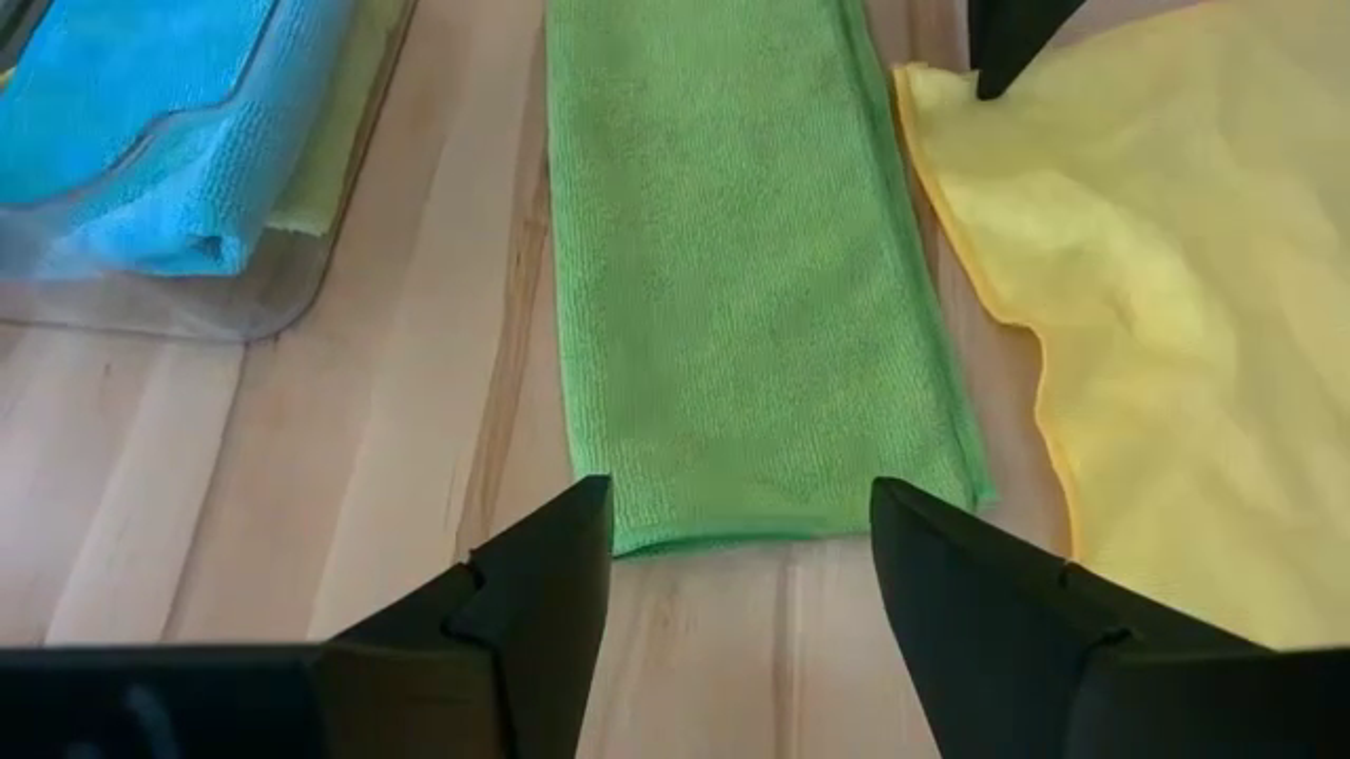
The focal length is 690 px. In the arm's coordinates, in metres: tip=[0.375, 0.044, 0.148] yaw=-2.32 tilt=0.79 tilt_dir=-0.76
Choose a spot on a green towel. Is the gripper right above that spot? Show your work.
Green towel: at (762, 382)
Going straight down, the gripper lands at: (709, 612)
Error right in the image ≈ 0.021 m
Error up in the image ≈ 0.084 m
Image right, in the arm's axes = (cos(yaw), sin(yaw)) = (cos(-2.32), sin(-2.32)) = (-0.681, -0.732)
Image up, in the arm's axes = (-sin(yaw), cos(yaw)) = (0.732, -0.681)
Move = error right × image right + error up × image up = 0.021 × (-0.681, -0.732) + 0.084 × (0.732, -0.681) = (0.047, -0.073) m
New position = tip + move = (0.375, 0.044) + (0.047, -0.073) = (0.422, -0.029) m
Length of the move = √(0.047² + (-0.073)²) = 0.087 m
Lined up (within 0.02 m)? 0.087 ≥ 0.02, so no
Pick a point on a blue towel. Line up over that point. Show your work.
Blue towel: at (161, 98)
Going straight down, the gripper lands at: (709, 612)
Error right in the image ≈ -0.217 m
Error up in the image ≈ 0.190 m
Image right, in the arm's axes = (cos(yaw), sin(yaw)) = (cos(-2.32), sin(-2.32)) = (-0.681, -0.732)
Image up, in the arm's axes = (-sin(yaw), cos(yaw)) = (0.732, -0.681)
Move = error right × image right + error up × image up = -0.217 × (-0.681, -0.732) + 0.190 × (0.732, -0.681) = (0.287, 0.029) m
New position = tip + move = (0.375, 0.044) + (0.287, 0.029) = (0.662, 0.073) m
Length of the move = √(0.287² + 0.029²) = 0.288 m
Lined up before moving (within 0.02 m)? 0.288 ≥ 0.02, so no
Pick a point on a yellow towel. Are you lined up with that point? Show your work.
Yellow towel: at (1135, 186)
Going straight down, the gripper lands at: (709, 612)
Error right in the image ≈ 0.187 m
Error up in the image ≈ 0.172 m
Image right, in the arm's axes = (cos(yaw), sin(yaw)) = (cos(-2.32), sin(-2.32)) = (-0.681, -0.732)
Image up, in the arm's axes = (-sin(yaw), cos(yaw)) = (0.732, -0.681)
Move = error right × image right + error up × image up = 0.187 × (-0.681, -0.732) + 0.172 × (0.732, -0.681) = (-0.001, -0.254) m
New position = tip + move = (0.375, 0.044) + (-0.001, -0.254) = (0.374, -0.210) m
Length of the move = √((-0.001)² + (-0.254)²) = 0.254 m
Lined up (within 0.02 m)? 0.254 ≥ 0.02, so no
